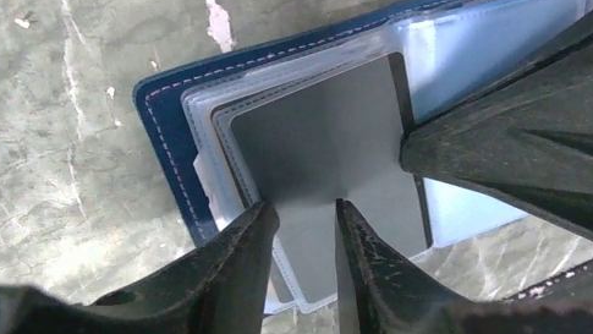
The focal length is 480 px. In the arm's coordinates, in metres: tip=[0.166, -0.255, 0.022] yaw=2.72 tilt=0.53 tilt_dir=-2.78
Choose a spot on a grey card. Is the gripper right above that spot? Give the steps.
Grey card: pixel (317, 146)
Where the gripper would land: (316, 200)
Gap right in the image: about 0.000 m
Gap up in the image: about 0.021 m
Image right, in the arm's axes = (cos(yaw), sin(yaw)) = (cos(2.72), sin(2.72)) = (-0.912, 0.409)
Image up, in the arm's axes = (-sin(yaw), cos(yaw)) = (-0.409, -0.912)
Move = gap right * image right + gap up * image up = 0.000 * (-0.912, 0.409) + 0.021 * (-0.409, -0.912) = (-0.009, -0.019) m
New position = tip + move = (0.166, -0.255) + (-0.009, -0.019) = (0.157, -0.274) m
Length of the move = sqrt((-0.009)^2 + (-0.019)^2) = 0.021 m
Lined up (within 0.02 m)? 0.021 >= 0.02, so no
